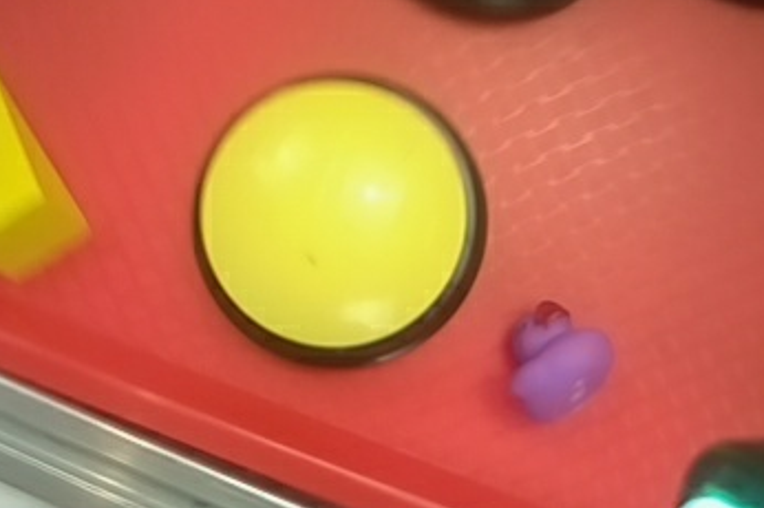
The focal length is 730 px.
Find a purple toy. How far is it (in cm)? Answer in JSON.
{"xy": [566, 361], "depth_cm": 20.7}
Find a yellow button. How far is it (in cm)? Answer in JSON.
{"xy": [341, 217], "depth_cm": 18.8}
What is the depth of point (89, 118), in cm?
22.1
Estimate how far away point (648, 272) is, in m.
0.227
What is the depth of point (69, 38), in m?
0.221
